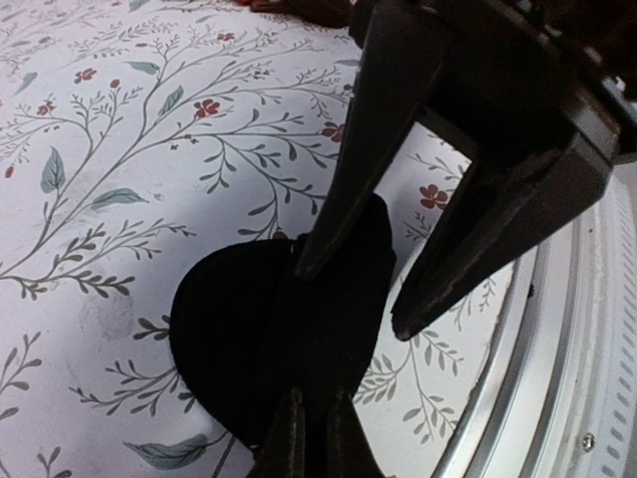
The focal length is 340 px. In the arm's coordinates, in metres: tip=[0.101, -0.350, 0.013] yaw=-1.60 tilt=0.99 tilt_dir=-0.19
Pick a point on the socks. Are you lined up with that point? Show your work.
Socks: pixel (224, 339)
Where the gripper would land, going straight down: (310, 406)
Error right in the image ≈ -0.030 m
Error up in the image ≈ 0.022 m
Image right, in the arm's axes = (cos(yaw), sin(yaw)) = (cos(-1.60), sin(-1.60)) = (-0.029, -1.000)
Image up, in the arm's axes = (-sin(yaw), cos(yaw)) = (1.000, -0.029)
Move = error right * image right + error up * image up = -0.030 * (-0.029, -1.000) + 0.022 * (1.000, -0.029) = (0.023, 0.029) m
Target = tip + move = (0.101, -0.350) + (0.023, 0.029) = (0.124, -0.321) m
Distance to move = sqrt(0.023^2 + 0.029^2) = 0.037 m
Lined up (within 0.02 m)? 0.037 >= 0.02, so no
